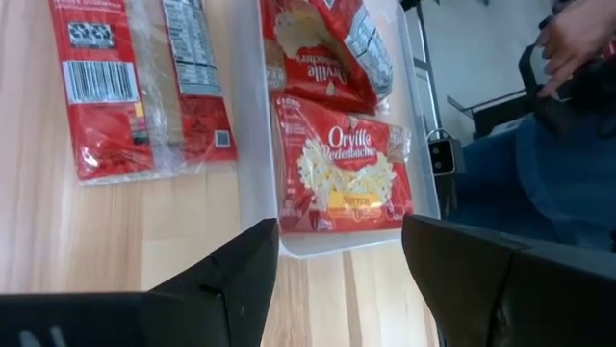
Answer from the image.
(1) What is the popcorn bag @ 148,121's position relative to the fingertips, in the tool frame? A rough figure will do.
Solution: The displacement from the fingertips to the popcorn bag @ 148,121 in the end-effector frame is 13 cm left, 2 cm up and 13 cm forward.
